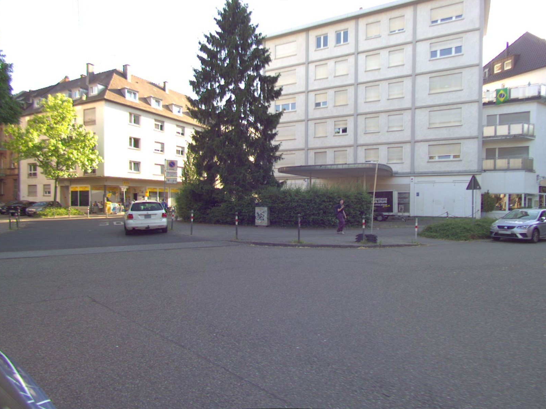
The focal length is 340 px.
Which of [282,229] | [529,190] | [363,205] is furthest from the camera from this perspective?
[529,190]

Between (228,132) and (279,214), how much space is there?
19.2ft

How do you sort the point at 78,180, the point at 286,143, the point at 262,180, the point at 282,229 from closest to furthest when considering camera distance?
the point at 282,229, the point at 262,180, the point at 286,143, the point at 78,180

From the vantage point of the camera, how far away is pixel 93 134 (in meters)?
34.9

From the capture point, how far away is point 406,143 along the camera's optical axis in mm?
30291

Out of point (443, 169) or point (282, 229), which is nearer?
point (282, 229)

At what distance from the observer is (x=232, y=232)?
49.4 feet

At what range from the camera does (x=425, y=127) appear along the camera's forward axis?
96.7 feet

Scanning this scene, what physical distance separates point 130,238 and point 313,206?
9.60 meters

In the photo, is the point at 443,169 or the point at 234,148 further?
the point at 443,169

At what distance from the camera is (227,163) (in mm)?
20675

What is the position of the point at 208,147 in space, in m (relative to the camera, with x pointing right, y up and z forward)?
(-3.85, 3.34, 20.48)

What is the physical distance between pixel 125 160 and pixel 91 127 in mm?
4855

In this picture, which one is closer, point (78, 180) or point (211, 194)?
point (211, 194)

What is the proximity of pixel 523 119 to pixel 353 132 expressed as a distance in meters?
14.7

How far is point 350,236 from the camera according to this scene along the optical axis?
14.6 m

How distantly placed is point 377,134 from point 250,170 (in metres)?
15.8

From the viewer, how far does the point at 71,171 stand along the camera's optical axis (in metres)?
35.6

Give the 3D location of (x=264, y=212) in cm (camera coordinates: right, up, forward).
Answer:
(-44, -46, 1913)

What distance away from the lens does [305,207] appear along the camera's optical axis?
18832mm

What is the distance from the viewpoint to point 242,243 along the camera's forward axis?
12.4 meters

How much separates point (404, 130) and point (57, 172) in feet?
110

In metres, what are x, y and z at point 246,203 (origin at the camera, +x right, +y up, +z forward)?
(-1.49, 0.04, 19.76)
